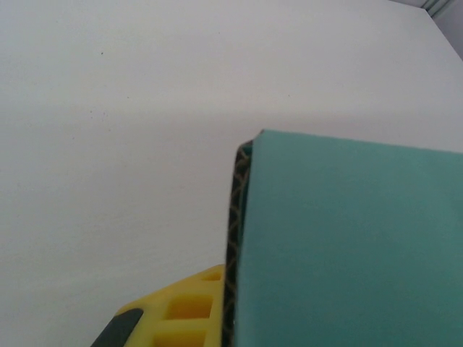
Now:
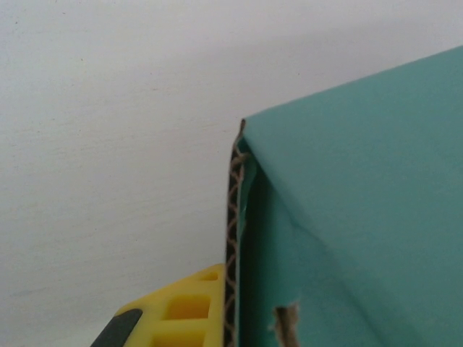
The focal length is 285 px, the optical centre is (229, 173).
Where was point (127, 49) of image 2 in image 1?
[156, 159]
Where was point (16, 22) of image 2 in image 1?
[70, 140]
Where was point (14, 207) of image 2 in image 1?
[78, 293]
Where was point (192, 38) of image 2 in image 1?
[201, 150]
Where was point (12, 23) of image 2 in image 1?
[68, 141]
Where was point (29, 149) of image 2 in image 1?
[87, 242]
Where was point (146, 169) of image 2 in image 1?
[179, 252]
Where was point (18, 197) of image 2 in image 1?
[81, 284]
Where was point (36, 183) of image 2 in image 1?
[95, 271]
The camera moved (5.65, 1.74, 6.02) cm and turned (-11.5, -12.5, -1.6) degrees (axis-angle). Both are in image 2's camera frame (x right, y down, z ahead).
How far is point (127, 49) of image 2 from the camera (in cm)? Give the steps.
Match in image 1: (156, 159)
Lens distortion: small
With the camera's turn undone = (156, 159) rotated by (11.5, 12.5, 1.6) degrees = (220, 100)
Parallax in x = 220 - 127 = 93 px
Pixels from centre = 220 - 229 = -9 px
Depth = (focal length * move right - pixels from centre * move ahead) / parallax = (285 * 5.65 - (-9) * 6.02) / 93 = (1610.25 - (-54.18)) / 93 = 1664.43 / 93 = 17.9 cm
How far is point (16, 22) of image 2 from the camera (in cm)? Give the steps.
Match in image 1: (70, 140)
Lens distortion: small
With the camera's turn undone = (70, 140) rotated by (11.5, 12.5, 1.6) degrees = (141, 82)
Parallax in x = 141 - 16 = 125 px
Pixels from centre = 141 - 229 = -88 px
Depth = (focal length * move right - pixels from centre * move ahead) / parallax = (285 * 5.65 - (-88) * 6.02) / 125 = (1610.25 - (-529.76)) / 125 = 2140.01 / 125 = 17.1 cm
